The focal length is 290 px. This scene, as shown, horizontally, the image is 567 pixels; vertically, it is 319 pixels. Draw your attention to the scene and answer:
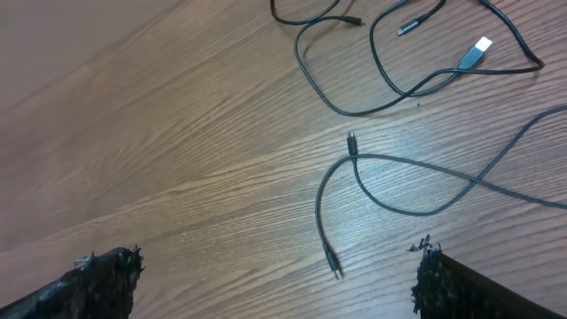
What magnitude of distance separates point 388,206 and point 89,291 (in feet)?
1.16

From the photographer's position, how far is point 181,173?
1.673 feet

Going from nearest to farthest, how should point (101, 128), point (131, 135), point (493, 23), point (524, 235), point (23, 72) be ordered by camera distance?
point (524, 235) → point (493, 23) → point (131, 135) → point (101, 128) → point (23, 72)

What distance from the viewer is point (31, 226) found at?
64.8 cm

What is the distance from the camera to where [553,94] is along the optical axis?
0.33 metres

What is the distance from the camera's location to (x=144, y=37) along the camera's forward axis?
0.61m

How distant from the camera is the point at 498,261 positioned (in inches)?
12.49

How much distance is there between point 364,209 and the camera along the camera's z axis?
0.38m

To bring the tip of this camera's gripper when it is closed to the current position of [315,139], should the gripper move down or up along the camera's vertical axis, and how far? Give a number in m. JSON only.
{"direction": "up", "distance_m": 0.062}

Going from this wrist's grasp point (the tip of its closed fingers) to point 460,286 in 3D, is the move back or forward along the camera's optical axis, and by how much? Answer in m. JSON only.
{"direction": "back", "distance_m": 0.020}

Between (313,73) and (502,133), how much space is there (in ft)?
0.85

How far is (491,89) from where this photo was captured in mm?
349

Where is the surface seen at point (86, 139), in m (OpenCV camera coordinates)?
(-0.428, -0.040, 0.627)

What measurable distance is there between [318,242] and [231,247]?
0.14 metres

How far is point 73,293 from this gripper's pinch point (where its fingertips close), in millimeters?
56

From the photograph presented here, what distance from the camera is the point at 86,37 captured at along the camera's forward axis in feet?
2.02

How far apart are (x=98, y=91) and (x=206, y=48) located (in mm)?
294

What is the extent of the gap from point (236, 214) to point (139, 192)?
0.713ft

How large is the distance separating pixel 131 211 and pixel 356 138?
0.43m

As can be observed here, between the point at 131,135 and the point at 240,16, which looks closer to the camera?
the point at 240,16

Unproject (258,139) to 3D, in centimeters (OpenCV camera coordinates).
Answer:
(-3.7, -2.9, 46.2)

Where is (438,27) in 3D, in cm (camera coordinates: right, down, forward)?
(21.4, -17.7, 38.6)

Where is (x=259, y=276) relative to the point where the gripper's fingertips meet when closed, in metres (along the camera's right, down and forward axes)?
(-0.032, 0.140, 0.326)

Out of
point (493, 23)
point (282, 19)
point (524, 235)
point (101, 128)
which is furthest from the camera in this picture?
point (101, 128)

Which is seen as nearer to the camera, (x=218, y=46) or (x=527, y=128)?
(x=527, y=128)

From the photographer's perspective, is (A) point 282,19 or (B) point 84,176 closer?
(A) point 282,19

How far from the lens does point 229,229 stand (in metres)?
0.45
